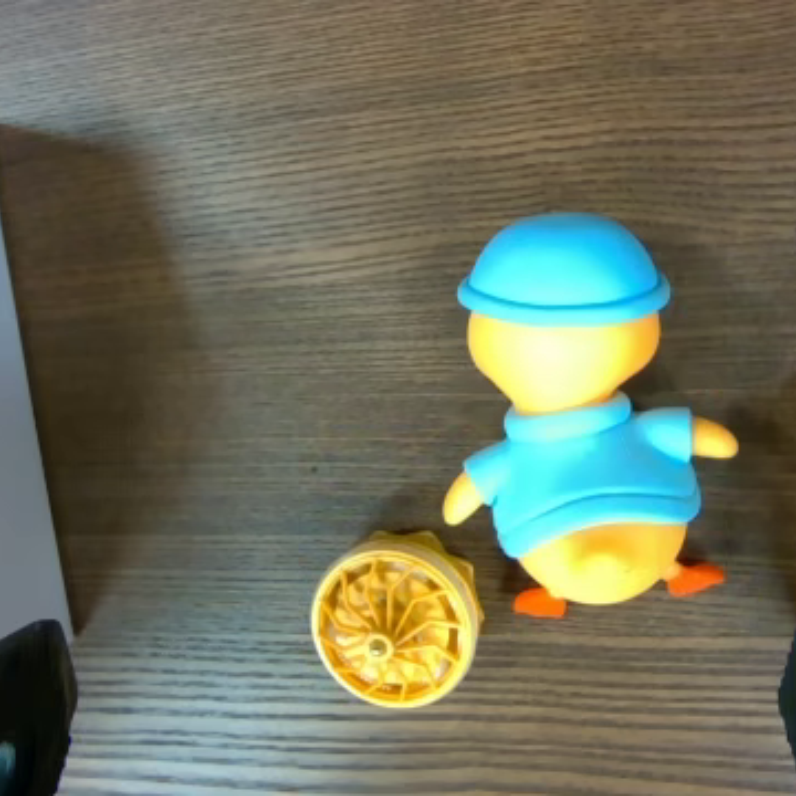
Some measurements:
**Question:** If the image is given a quarter turn clockwise, would the duck end up above or below the yellow wheel?
**Answer:** Below

**Question:** If the camera turned toward the duck and badly overshot, from which edge of the view would the duck leave, left or right?
**Answer:** Left

**Question:** If the yellow wheel is dragged toward the blue cap near 564,273, which side of the yellow wheel trails, right or left?
**Answer:** Left

